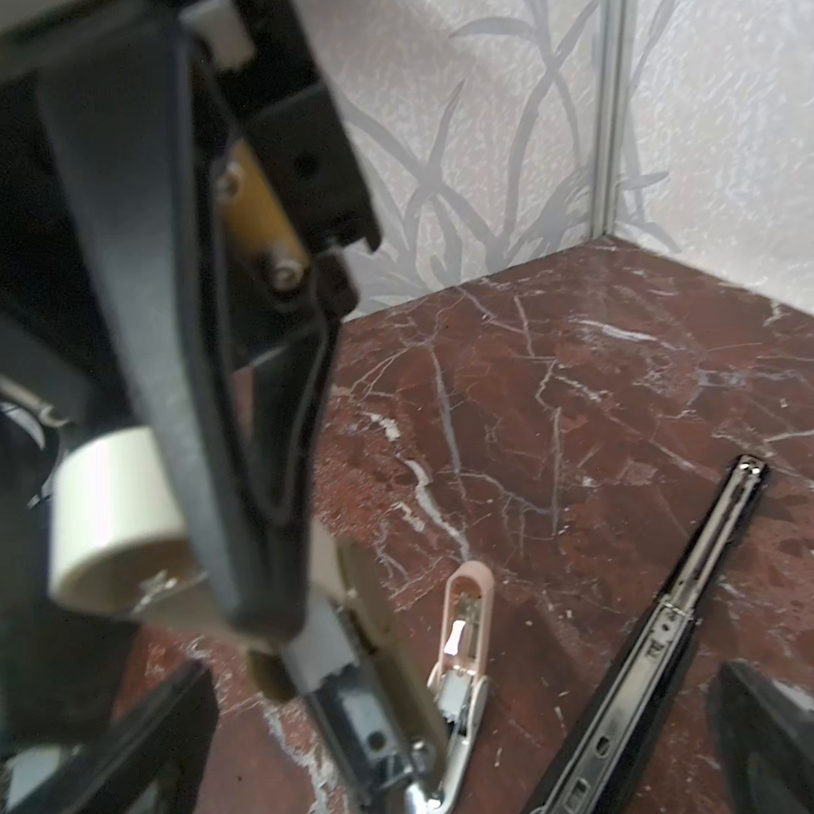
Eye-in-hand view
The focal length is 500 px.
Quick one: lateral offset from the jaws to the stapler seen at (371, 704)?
0.015 m to the left

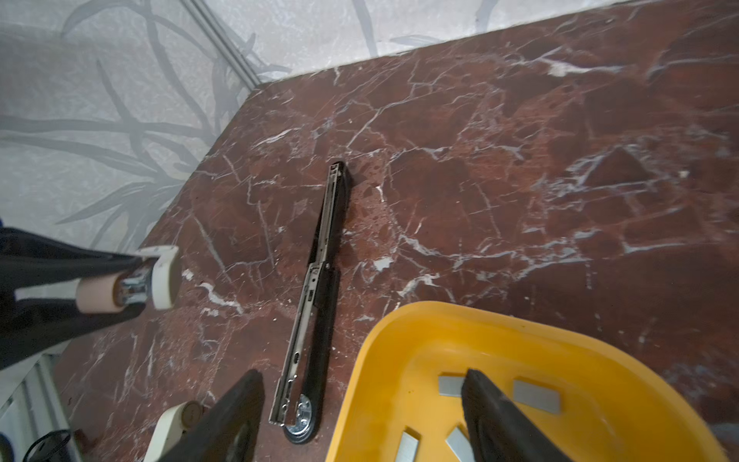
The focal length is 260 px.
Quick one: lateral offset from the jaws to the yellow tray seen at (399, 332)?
0.030 m to the right

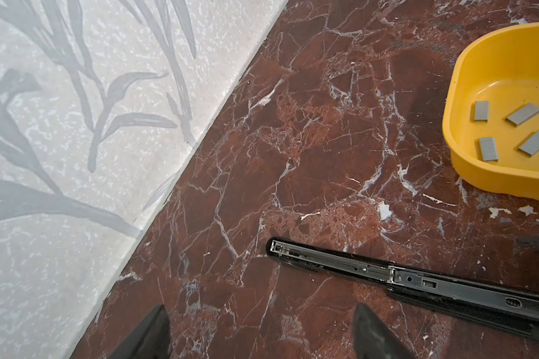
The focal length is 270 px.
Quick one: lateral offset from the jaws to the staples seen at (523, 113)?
0.286 m to the right

